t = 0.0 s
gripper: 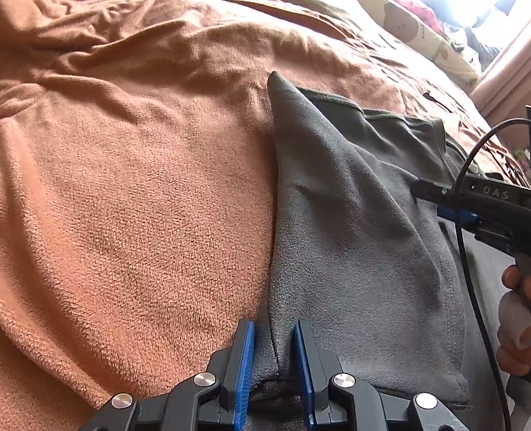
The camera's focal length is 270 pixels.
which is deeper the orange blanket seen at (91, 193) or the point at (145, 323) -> orange blanket seen at (91, 193)
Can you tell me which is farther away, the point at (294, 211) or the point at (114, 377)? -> point at (294, 211)
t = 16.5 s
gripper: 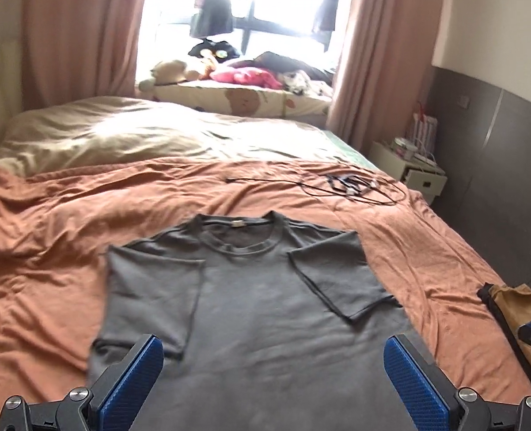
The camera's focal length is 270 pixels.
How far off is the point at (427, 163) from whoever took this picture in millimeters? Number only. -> 1466
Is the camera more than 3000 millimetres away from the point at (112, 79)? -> No.
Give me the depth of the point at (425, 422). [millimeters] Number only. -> 61
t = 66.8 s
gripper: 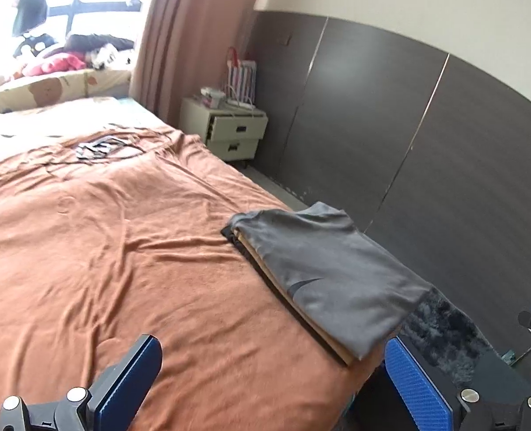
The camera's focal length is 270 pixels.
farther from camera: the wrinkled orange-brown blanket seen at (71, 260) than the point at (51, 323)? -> Yes.
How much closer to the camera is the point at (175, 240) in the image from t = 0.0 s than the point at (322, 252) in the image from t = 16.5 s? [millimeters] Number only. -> 424
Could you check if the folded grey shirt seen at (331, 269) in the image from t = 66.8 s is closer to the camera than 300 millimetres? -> No.
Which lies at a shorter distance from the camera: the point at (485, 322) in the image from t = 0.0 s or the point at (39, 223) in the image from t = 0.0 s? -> point at (39, 223) in the image from t = 0.0 s
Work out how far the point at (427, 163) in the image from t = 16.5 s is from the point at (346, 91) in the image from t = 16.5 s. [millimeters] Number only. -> 655
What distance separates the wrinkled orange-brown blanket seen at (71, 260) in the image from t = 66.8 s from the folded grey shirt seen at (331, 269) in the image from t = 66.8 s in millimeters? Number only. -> 458
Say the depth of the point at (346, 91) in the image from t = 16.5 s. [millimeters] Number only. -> 1433
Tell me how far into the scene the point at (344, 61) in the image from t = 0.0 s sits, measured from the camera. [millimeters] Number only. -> 271
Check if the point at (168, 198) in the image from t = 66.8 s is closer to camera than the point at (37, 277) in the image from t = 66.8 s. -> No.
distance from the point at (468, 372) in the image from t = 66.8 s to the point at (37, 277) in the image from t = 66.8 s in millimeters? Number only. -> 1434
